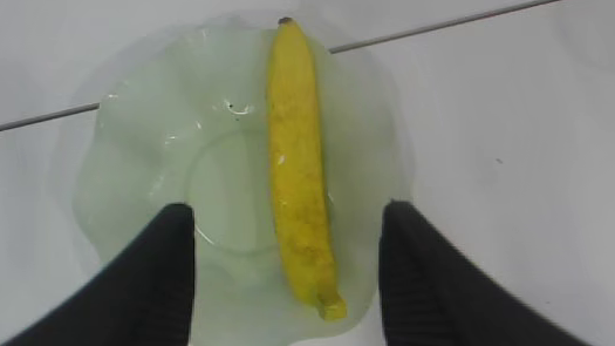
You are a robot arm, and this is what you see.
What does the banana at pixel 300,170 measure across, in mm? 37 mm.
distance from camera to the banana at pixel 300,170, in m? 0.392 m.
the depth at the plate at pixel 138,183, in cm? 40.4 cm.
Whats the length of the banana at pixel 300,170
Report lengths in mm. 192 mm.
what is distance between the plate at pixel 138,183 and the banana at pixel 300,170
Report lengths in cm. 11.4 cm.
